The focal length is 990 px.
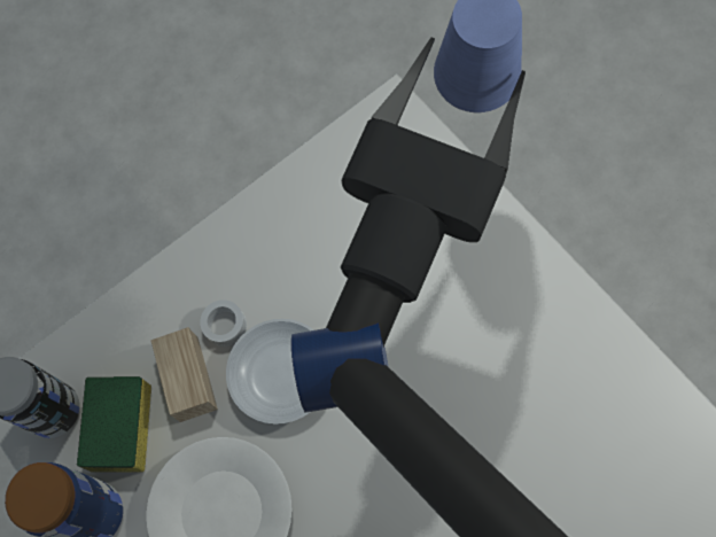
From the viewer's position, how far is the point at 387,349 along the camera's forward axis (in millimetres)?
1044

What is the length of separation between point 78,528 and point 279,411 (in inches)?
9.12

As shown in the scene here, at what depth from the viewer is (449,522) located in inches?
25.41

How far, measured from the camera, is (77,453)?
1.04m

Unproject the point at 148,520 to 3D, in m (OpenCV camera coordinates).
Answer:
(-0.213, 0.256, 0.992)

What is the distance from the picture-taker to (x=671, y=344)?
66.24 inches

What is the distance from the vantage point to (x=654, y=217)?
5.787 feet

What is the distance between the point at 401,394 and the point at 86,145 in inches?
55.26

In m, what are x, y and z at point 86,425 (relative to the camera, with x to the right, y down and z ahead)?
(-0.281, 0.162, 1.012)

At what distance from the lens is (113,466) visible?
39.15 inches

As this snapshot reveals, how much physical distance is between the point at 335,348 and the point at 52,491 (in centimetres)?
32.4

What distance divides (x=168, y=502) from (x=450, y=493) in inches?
17.79

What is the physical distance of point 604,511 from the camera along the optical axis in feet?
3.16

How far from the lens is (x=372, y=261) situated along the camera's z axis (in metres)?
0.77

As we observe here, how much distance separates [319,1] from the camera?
6.569 ft

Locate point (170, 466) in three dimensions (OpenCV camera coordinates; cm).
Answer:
(-19.3, 20.4, 101.0)
